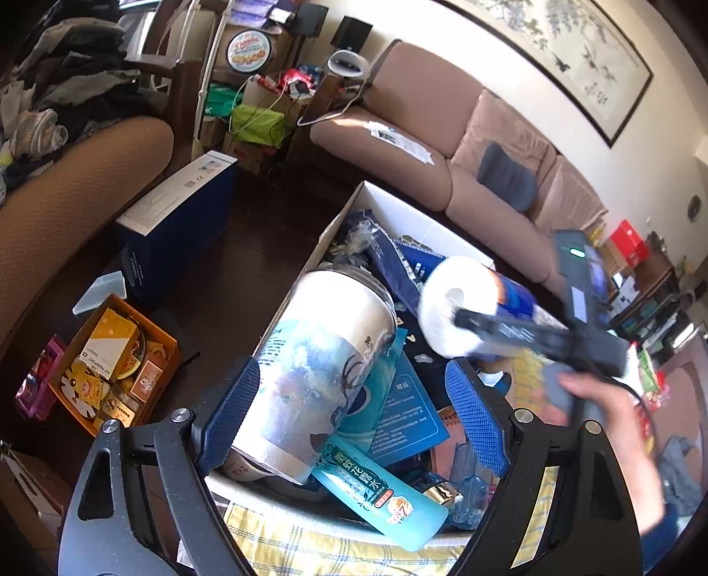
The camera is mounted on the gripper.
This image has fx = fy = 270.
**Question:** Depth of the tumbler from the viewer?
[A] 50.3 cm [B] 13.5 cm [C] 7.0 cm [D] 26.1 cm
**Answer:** [B] 13.5 cm

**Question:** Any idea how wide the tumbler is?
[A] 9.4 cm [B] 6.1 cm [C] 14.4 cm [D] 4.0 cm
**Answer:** [B] 6.1 cm

